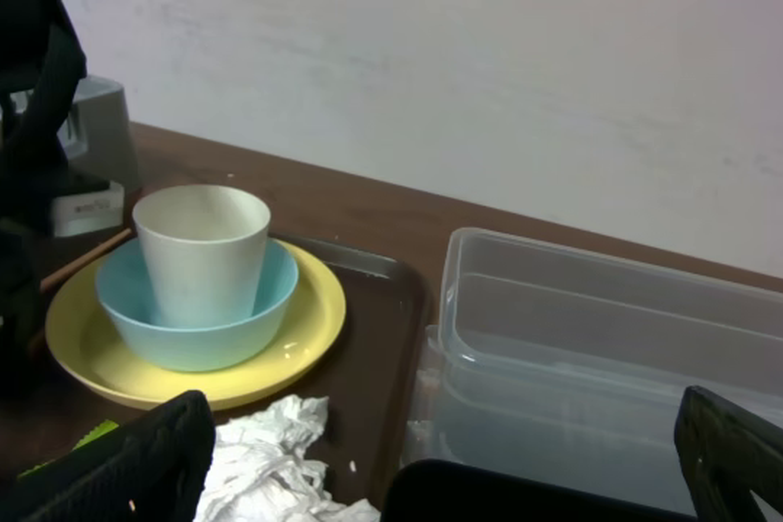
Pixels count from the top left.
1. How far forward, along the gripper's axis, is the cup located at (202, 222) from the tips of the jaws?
Still 212 millimeters.
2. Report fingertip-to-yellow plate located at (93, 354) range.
280 millimeters away.
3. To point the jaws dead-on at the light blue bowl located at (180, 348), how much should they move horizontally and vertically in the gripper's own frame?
The gripper should go 148 millimeters left and 89 millimeters down.
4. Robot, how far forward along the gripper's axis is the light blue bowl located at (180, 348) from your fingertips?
152 millimeters forward.
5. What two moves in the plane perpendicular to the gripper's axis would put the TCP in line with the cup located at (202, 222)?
In the end effector's frame, pointing the fingers straight at the cup located at (202, 222) calls for a shift of 151 millimeters left and 33 millimeters down.
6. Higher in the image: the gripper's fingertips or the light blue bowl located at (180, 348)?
The light blue bowl located at (180, 348) is higher in the image.
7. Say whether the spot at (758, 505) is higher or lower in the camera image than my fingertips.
In the camera image, the spot at (758, 505) appears lower than the fingertips.
